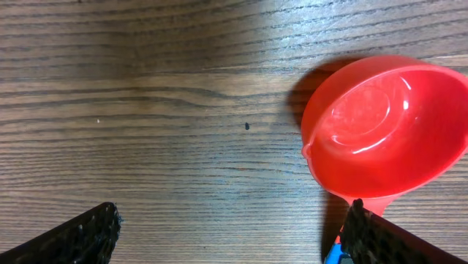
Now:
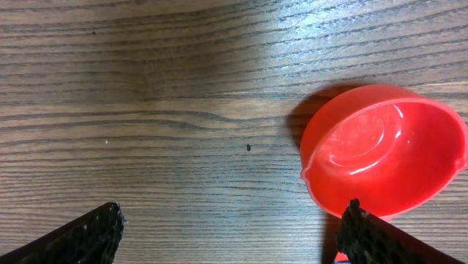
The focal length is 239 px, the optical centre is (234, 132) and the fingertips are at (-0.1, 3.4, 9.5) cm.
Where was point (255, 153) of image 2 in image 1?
[254, 132]
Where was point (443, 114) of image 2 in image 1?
[455, 82]
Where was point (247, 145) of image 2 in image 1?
[245, 124]
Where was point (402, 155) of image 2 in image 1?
[409, 132]
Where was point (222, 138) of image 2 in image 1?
[220, 116]
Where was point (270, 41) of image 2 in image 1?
[270, 9]
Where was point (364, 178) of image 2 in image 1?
[369, 158]
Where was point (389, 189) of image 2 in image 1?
[395, 168]
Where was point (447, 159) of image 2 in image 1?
[457, 135]
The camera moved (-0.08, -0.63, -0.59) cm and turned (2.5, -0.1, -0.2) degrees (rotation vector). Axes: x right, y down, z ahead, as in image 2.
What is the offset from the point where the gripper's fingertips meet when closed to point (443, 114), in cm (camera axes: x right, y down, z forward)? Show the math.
In image 1: (455, 82)
Lens distortion: small
Corrected for the turn = (455, 82) rotated by (-2.5, 0.1, 0.2) degrees = (454, 93)
Parallax in y = 93 − 114 = -21 px
Pixels from centre = 93 − 132 = -39 px
Depth = (focal length × move down − pixels from centre × move ahead) ÷ parallax = (239 × (-0.63) − (-39) × (-0.59)) ÷ (-21) = (-150.57 − 23.01) ÷ (-21) = -173.58 ÷ (-21) = 8.3 cm
Right of the camera ≈ 7.4 cm
Down from the camera ≈ -0.7 cm
From the fingertips = (right, down, depth) − fingertips = (7.4, -0.7, 8.3) − (-0.1, 3.4, 9.5) = (7.5, -4.1, -1.2) cm
Would the fingertips close on that exact spot? no
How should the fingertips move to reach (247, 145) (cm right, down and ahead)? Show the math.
In image 1: (245, 124)
Lens distortion: small
Corrected for the turn = (245, 124) rotated by (-2.5, 0.1, 0.2) degrees = (245, 134)
Parallax in y = 134 − 145 = -11 px
Pixels from centre = 134 − 132 = 2 px
Depth = (focal length × move down − pixels from centre × move ahead) ÷ parallax = (239 × (-0.63) − 2 × (-0.59)) ÷ (-11) = (-150.57 − (-1.18)) ÷ (-11) = -149.39 ÷ (-11) = 13.6 cm
Right of the camera = (x − centre x) × depth ÷ focal length = (247 − 234) × 13.6 ÷ 239 = 0.7 cm
Down from the camera = (y − centre y) × depth ÷ focal length = (145 − 132) × 13.6 ÷ 239 = 0.7 cm
From the fingertips = (right, down, depth) − fingertips = (0.7, 0.7, 13.6) − (-0.1, 3.4, 9.5) = (0.8, -2.7, 4.1) cm
Would the fingertips close on that exact spot? no
